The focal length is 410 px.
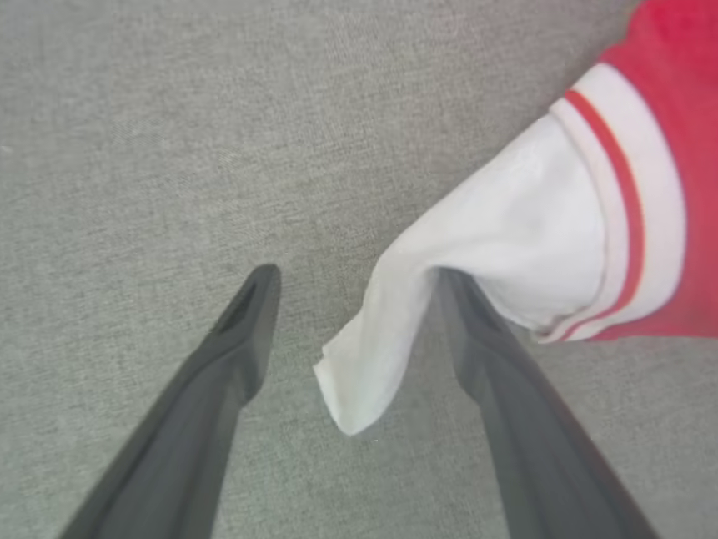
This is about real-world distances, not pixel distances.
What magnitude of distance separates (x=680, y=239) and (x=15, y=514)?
0.772 feet

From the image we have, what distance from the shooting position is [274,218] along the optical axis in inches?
6.01

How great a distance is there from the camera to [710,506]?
0.144 m

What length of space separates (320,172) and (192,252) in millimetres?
56

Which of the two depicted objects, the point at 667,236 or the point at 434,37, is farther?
the point at 434,37

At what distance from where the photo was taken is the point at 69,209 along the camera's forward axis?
0.159 metres

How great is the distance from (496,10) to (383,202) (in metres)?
0.092

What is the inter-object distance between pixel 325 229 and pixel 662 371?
133 millimetres

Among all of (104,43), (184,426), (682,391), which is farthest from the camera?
(104,43)

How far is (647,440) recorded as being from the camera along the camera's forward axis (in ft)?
0.471

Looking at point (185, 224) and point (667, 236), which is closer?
point (667, 236)

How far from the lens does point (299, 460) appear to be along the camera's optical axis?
14.7 cm

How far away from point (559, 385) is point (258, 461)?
0.110 meters

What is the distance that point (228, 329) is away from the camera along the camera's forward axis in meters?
0.086

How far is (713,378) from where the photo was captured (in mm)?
142

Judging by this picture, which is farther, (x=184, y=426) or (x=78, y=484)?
(x=78, y=484)

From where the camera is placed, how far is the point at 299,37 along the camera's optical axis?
0.161 meters

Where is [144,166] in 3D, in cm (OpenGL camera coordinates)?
(-8.3, 4.0, -15.9)

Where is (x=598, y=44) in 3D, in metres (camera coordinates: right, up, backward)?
(0.094, 0.089, -0.150)

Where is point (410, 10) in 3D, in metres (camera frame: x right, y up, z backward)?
(0.021, 0.105, -0.158)

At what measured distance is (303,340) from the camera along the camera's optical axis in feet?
0.487

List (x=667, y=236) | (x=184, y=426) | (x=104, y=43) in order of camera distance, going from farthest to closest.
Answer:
(x=104, y=43) → (x=667, y=236) → (x=184, y=426)
